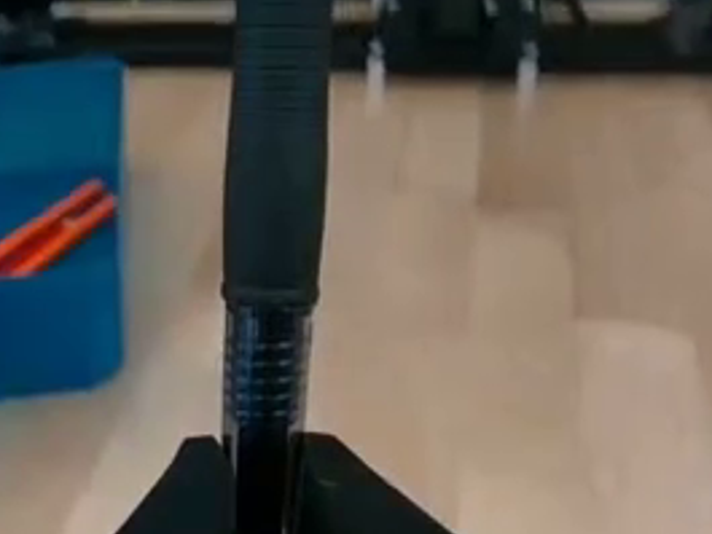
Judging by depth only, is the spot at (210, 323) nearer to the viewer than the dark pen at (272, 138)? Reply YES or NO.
NO

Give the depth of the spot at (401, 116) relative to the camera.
Somewhere near 62 cm.

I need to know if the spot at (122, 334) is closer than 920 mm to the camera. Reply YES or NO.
YES

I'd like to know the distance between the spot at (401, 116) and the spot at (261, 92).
Looks like 54 cm.

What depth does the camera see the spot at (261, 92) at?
It's about 9 cm away.

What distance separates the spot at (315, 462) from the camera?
9 cm from the camera.

